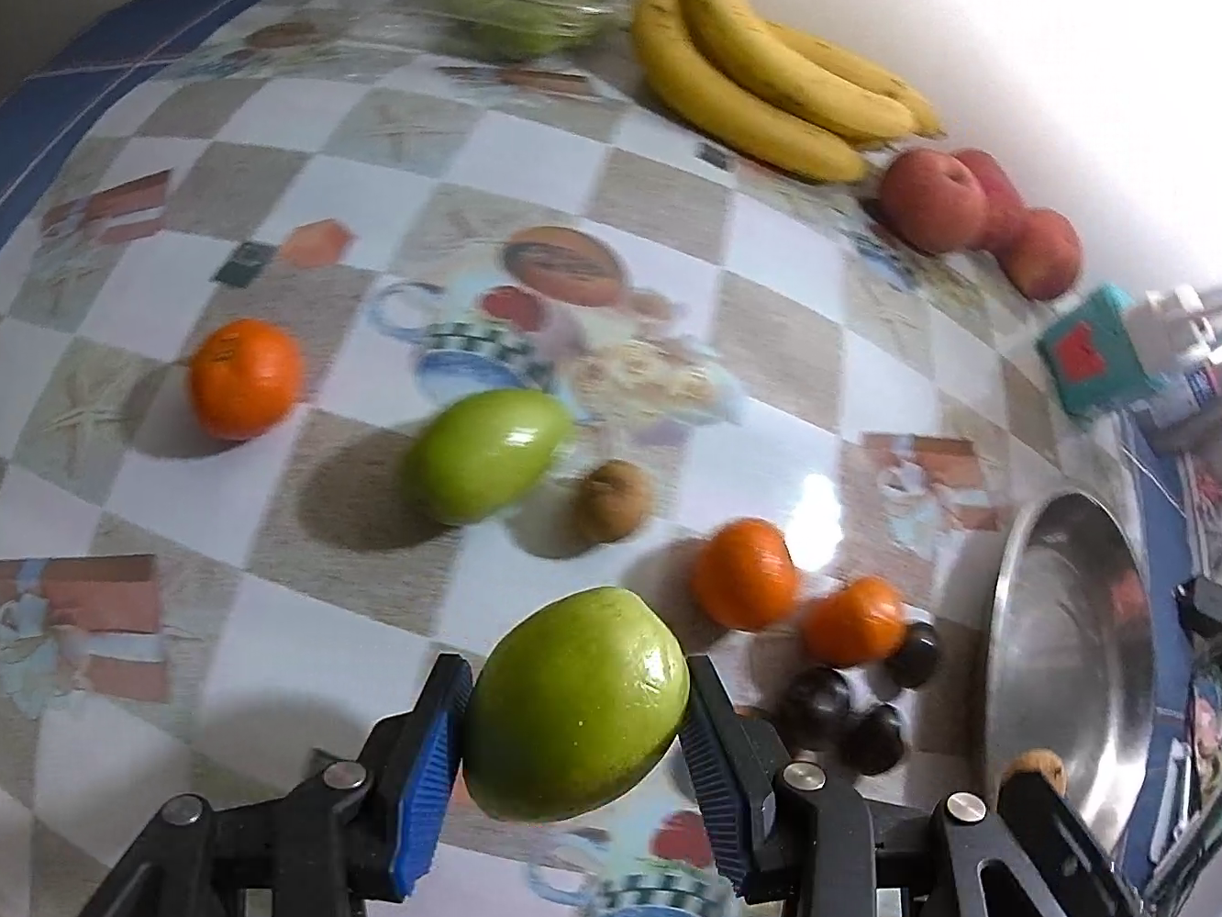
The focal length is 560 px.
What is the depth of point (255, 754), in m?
0.145
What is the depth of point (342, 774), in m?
0.074
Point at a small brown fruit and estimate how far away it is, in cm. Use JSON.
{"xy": [615, 497], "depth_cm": 16.9}
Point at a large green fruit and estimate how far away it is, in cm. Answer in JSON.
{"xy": [580, 699], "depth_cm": 9.2}
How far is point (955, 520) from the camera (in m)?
0.225
